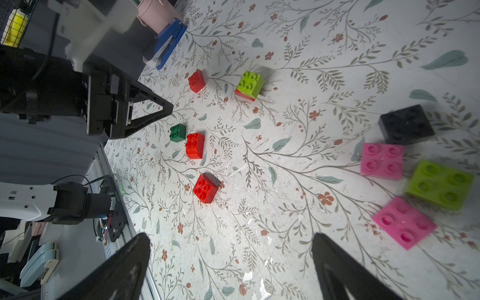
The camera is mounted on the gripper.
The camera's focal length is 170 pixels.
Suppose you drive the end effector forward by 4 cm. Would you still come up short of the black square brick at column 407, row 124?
yep
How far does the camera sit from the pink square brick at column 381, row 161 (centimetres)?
roughly 17.1 cm
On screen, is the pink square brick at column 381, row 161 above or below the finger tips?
above
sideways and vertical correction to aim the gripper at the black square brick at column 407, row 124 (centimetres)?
17.3 cm to the right and 3.2 cm up
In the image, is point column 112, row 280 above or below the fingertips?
below
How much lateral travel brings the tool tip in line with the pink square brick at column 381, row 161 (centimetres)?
15.1 cm to the right
